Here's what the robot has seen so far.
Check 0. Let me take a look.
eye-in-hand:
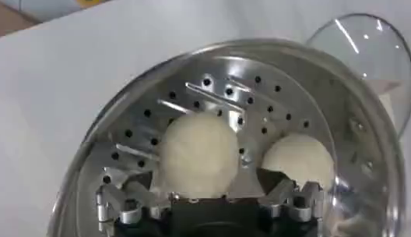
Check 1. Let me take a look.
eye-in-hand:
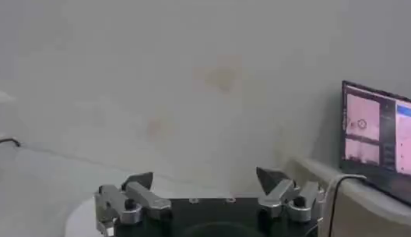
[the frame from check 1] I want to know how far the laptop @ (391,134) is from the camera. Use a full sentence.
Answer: The image puts the laptop @ (391,134) at a depth of 73.8 centimeters.
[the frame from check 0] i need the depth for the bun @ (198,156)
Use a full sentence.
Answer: The bun @ (198,156) appears at a camera distance of 20.0 centimeters.
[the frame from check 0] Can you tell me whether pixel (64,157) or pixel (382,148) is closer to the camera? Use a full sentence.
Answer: From the camera's viewpoint, the closer of pixel (64,157) and pixel (382,148) is pixel (382,148).
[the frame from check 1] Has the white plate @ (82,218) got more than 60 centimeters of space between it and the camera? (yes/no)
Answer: no
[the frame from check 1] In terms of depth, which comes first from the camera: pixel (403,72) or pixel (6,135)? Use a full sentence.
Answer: Weighing pixel (403,72) against pixel (6,135) for camera distance, the nearer is pixel (6,135).
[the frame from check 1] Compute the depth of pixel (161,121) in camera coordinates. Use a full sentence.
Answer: The estimated depth of pixel (161,121) from the camera is 71.9 centimeters.
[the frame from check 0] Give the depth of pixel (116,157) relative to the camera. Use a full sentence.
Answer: Pixel (116,157) has a depth from the camera of 22.5 centimeters.
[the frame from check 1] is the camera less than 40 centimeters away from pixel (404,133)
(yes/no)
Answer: no
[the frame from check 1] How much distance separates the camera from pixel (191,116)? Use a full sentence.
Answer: The estimated depth of pixel (191,116) from the camera is 72.7 centimeters.
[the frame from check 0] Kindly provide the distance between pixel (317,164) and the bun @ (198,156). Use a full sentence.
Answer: The real-world distance between pixel (317,164) and the bun @ (198,156) is approximately 11.4 centimeters.
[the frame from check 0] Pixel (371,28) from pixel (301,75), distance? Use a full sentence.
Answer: The distance of pixel (371,28) from pixel (301,75) is about 33.3 centimeters.
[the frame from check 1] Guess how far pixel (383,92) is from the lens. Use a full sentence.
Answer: The distance from the camera to pixel (383,92) comes out to 76.0 centimeters.
